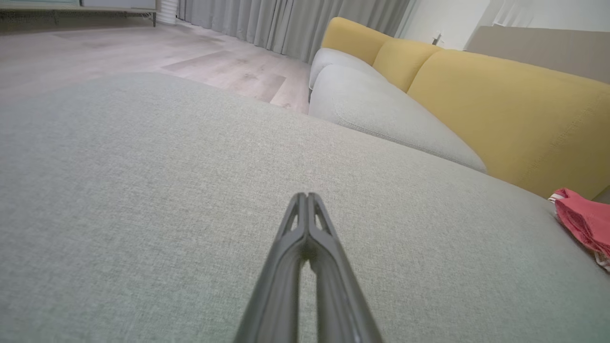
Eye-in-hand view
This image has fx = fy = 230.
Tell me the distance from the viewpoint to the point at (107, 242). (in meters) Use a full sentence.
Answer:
From where the picture was taken, the point at (107, 242) is about 0.15 m away.
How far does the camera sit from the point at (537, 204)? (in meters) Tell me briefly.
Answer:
The depth of the point at (537, 204) is 0.46 m.
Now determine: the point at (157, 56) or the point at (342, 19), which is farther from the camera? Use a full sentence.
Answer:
Between the point at (157, 56) and the point at (342, 19), the greater distance from the camera belongs to the point at (342, 19).
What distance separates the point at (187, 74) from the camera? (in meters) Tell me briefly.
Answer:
The point at (187, 74) is at a depth of 1.51 m.
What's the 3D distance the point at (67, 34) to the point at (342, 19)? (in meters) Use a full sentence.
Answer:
Going straight from the point at (67, 34) to the point at (342, 19) covers 2.36 m.
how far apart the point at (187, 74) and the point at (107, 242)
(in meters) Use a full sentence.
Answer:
Measured in 3D, the distance from the point at (187, 74) to the point at (107, 242) is 1.69 m.
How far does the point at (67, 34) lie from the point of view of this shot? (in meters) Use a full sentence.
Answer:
The z-distance from the camera to the point at (67, 34) is 1.44 m.
